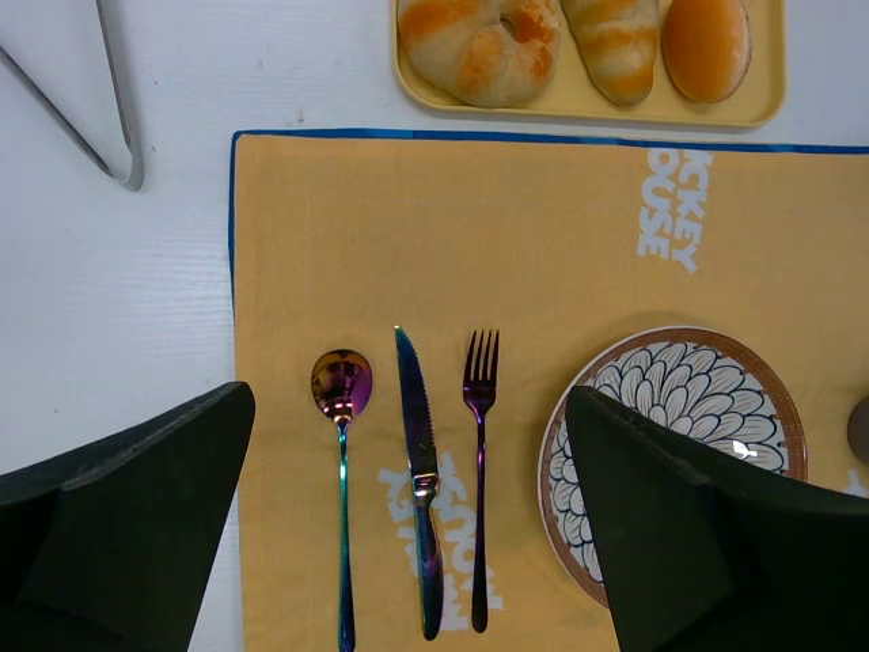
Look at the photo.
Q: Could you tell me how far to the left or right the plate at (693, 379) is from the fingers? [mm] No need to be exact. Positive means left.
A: -200
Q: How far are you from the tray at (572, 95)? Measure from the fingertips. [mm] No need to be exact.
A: 323
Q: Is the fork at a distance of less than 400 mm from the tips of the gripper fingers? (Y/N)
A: Y
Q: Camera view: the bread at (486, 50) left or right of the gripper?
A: right
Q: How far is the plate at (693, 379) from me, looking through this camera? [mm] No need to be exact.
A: 391
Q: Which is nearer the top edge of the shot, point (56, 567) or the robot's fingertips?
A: the robot's fingertips
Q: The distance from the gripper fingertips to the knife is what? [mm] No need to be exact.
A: 217
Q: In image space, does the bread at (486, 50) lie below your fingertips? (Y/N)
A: N
